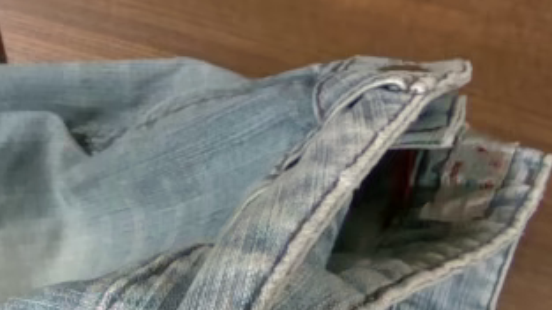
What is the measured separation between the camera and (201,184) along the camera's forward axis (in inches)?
10.22

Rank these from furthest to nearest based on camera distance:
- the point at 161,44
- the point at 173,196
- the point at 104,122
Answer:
the point at 161,44
the point at 104,122
the point at 173,196

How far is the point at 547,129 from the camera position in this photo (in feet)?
1.007

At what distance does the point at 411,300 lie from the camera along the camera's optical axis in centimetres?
24.5

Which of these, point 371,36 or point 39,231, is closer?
point 39,231

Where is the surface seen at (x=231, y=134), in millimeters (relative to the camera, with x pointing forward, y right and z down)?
(258, -21, -9)

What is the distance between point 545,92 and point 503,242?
0.336ft

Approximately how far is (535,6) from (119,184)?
0.756 feet

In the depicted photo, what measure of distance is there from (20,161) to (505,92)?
0.248 m

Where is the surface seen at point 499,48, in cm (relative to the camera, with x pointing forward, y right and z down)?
(31.7, 11.0, -5.3)

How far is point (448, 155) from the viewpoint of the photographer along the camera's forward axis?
266 mm

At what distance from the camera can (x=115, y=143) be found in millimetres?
281

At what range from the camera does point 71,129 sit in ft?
0.947

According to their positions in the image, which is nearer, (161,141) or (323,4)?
(161,141)

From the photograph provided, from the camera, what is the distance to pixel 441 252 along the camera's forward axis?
0.241m

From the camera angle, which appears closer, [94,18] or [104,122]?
[104,122]

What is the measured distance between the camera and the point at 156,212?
26.6cm

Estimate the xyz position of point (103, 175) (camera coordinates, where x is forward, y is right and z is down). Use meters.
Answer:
(0.272, -0.085, 0.010)

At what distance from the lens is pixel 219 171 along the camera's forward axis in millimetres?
258

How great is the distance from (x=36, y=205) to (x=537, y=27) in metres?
0.271

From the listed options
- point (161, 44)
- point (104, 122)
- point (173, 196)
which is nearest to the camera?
point (173, 196)

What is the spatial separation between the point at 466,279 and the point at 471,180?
43 mm

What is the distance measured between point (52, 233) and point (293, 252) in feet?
0.700
